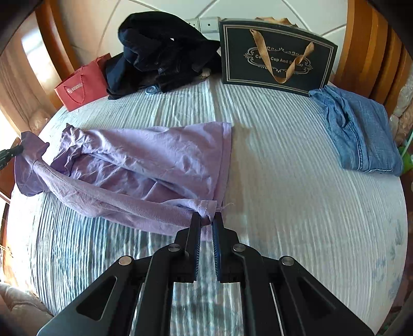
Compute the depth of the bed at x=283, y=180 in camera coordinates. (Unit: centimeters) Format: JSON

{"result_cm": 20.8}

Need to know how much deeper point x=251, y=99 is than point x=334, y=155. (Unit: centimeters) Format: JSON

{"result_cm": 8.9}

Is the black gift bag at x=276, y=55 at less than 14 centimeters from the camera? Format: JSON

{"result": false}

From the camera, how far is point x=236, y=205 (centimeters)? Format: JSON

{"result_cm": 19.9}

